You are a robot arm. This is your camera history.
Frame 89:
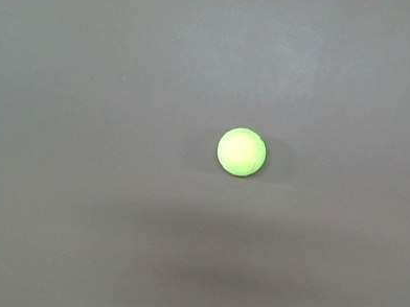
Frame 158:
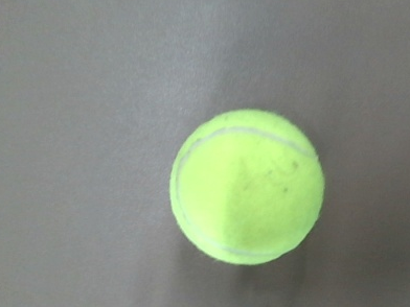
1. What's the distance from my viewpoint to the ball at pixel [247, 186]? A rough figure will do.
It's 16 cm away.
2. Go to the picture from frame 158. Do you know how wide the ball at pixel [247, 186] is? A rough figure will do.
Around 7 cm, I'd say.
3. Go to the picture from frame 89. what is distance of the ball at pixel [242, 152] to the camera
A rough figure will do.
Looks like 55 cm.
